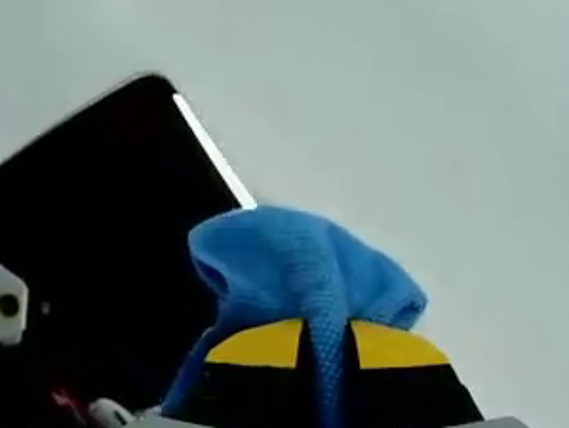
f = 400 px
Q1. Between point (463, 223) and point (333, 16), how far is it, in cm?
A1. 13.4 centimeters

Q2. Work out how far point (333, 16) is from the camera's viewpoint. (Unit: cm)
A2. 20.3 centimeters

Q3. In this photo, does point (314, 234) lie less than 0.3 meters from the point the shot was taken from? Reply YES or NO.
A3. YES

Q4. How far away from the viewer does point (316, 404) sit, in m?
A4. 0.095 meters

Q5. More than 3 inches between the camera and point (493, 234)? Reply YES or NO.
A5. YES

